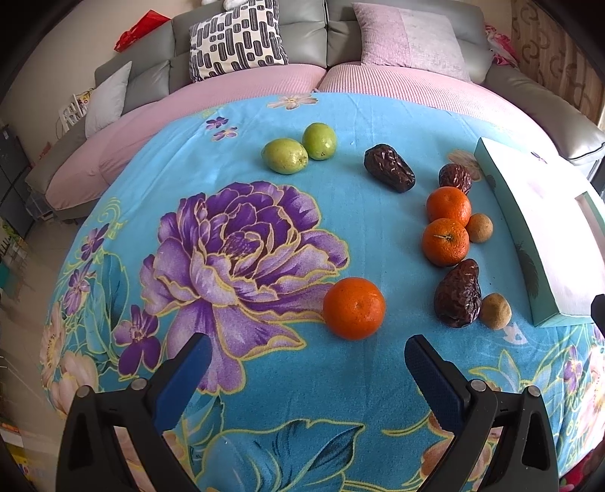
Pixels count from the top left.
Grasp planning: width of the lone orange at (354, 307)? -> 3.5 cm
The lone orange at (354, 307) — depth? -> 11.9 cm
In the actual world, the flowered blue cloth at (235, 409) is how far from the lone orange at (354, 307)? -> 9.1 cm
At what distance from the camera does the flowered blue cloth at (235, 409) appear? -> 11.2 cm
